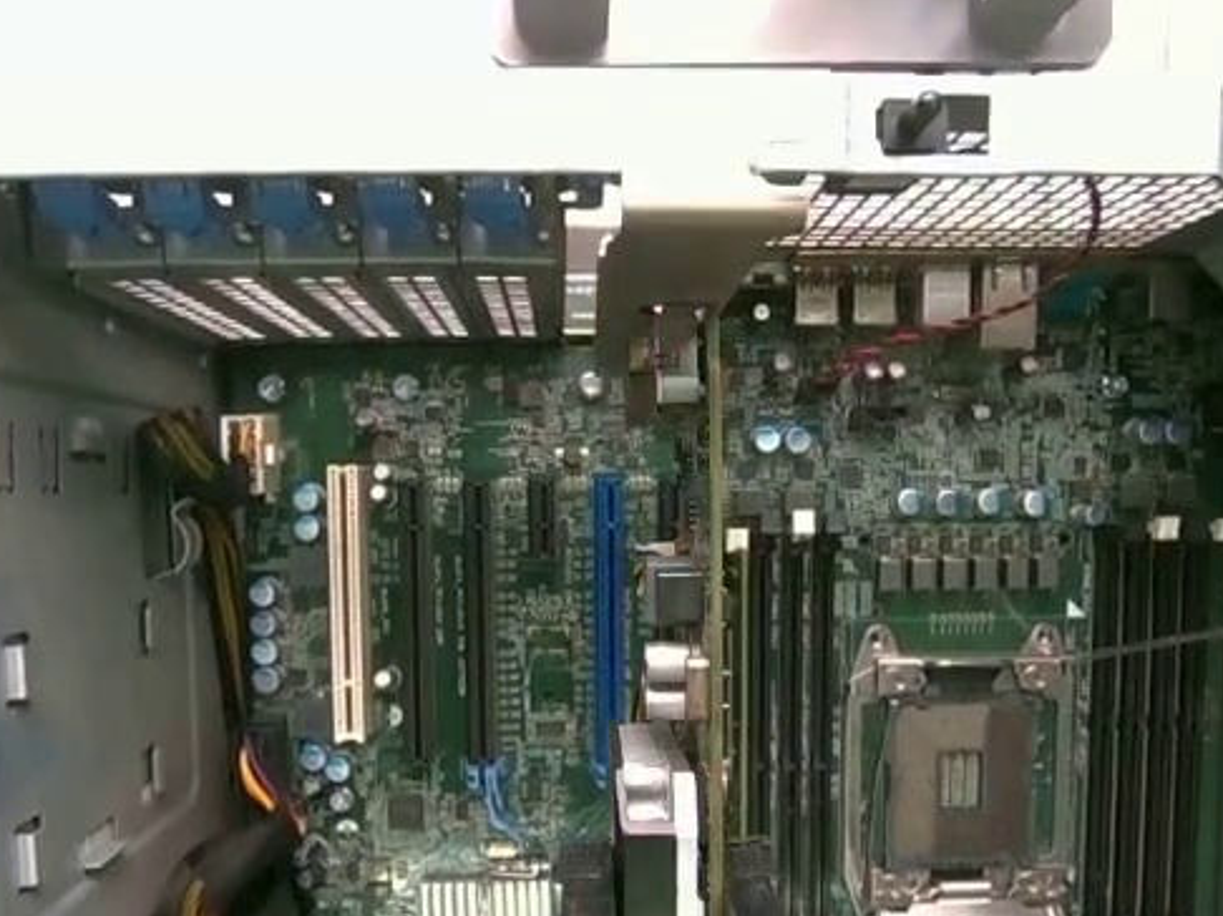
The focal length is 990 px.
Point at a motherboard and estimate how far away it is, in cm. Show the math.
Position in the image: (980, 534)
Endpoints: (250, 622), (1221, 622)
Size in pixels = 1221 - 250 = 971 px
Physical size ≈ 31.5 cm
Depth = focal length · physical size / size in pixels = 990 · 31.5 / 971 = 32.1 cm
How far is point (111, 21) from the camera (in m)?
0.320
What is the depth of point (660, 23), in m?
0.322
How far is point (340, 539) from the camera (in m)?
0.301
